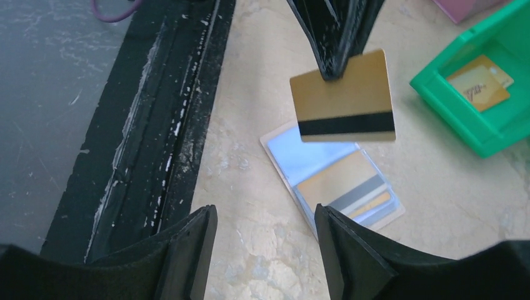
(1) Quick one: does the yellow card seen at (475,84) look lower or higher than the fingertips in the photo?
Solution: higher
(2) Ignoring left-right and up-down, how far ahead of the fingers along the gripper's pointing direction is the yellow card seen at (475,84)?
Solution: approximately 23.3 cm
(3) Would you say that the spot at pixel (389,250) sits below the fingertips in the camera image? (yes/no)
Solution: yes
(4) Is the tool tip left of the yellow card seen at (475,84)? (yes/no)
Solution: yes
